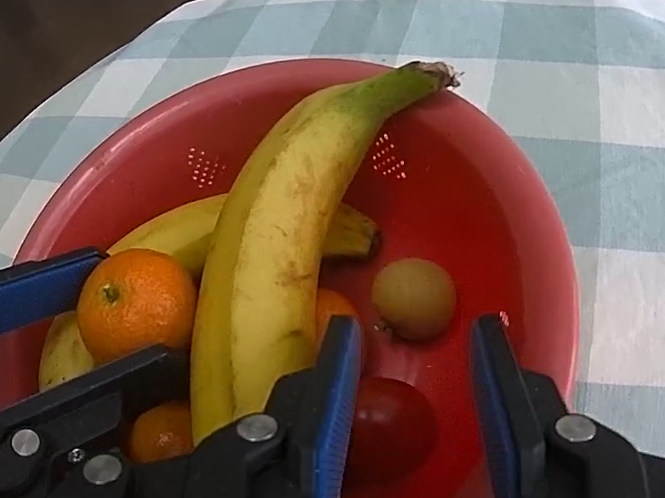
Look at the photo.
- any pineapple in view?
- No, no pineapple.
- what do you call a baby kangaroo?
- A baby kangaroo is called a joey.
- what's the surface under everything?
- A table-like surface covered with a blue-green and white checked cloth.
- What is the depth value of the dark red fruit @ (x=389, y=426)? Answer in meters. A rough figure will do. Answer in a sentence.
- The picture puts the dark red fruit @ (x=389, y=426) at a depth of 0.13 m.
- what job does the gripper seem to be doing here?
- It looks like it's picking up or placing fruit, with a small orange citrus held between two of the fingers.
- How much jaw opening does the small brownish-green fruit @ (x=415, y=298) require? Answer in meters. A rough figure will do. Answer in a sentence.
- The real width of the small brownish-green fruit @ (x=415, y=298) is roughly 0.03 m.
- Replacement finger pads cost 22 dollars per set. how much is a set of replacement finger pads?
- 22 dollars
